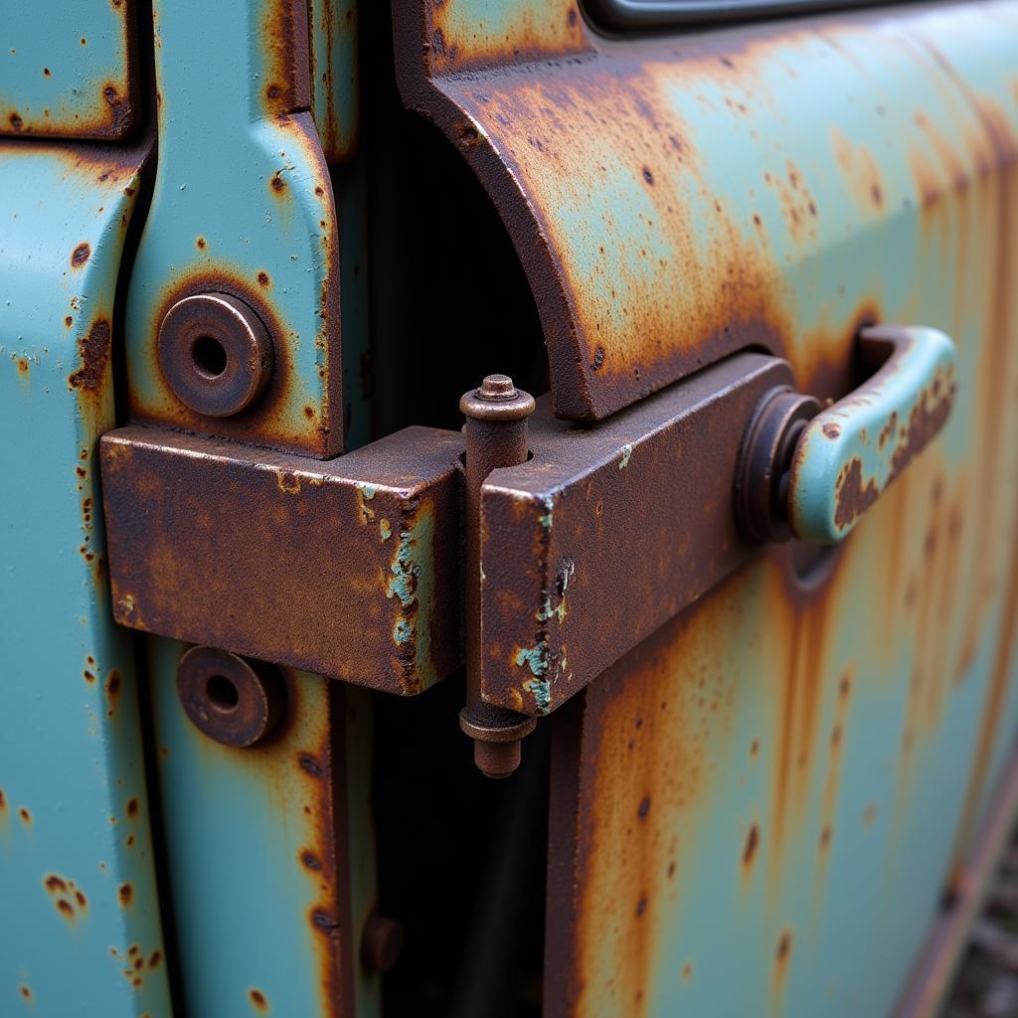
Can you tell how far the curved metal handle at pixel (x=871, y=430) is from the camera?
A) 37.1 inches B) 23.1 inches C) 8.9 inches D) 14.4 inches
B) 23.1 inches
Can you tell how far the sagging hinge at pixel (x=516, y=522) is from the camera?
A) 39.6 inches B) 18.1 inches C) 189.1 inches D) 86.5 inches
B) 18.1 inches
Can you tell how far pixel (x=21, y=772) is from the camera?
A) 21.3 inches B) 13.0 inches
A) 21.3 inches
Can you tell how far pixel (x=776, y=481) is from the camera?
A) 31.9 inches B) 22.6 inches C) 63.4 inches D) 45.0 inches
B) 22.6 inches
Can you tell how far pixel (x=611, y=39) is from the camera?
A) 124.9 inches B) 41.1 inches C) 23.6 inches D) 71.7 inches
C) 23.6 inches
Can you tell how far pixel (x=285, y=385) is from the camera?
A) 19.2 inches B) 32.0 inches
A) 19.2 inches
